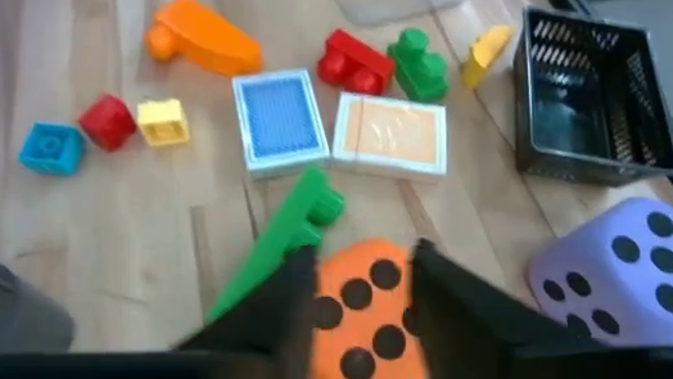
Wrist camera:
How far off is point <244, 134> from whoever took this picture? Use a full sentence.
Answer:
The camera is separated from point <244, 134> by 327 millimeters.
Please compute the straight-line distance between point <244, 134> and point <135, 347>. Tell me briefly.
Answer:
Straight-line distance, point <244, 134> to point <135, 347>: 170 millimeters.
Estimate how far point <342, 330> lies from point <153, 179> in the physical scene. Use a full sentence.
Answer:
The 3D distance between point <153, 179> and point <342, 330> comes to 201 millimeters.
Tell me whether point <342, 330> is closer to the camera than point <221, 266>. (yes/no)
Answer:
yes
